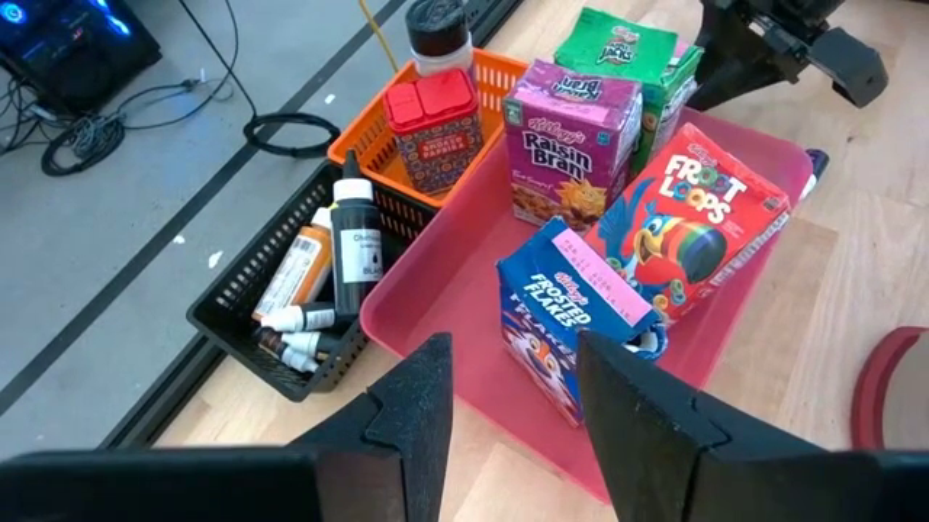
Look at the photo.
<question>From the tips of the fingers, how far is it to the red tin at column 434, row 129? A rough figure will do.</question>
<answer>About 26 cm straight-line.</answer>
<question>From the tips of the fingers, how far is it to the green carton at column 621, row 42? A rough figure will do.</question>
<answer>About 25 cm straight-line.</answer>
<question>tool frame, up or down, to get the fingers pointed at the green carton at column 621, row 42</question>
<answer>Move up.</answer>
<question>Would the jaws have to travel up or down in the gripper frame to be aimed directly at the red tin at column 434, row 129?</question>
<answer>It's up in the gripper's frame.</answer>
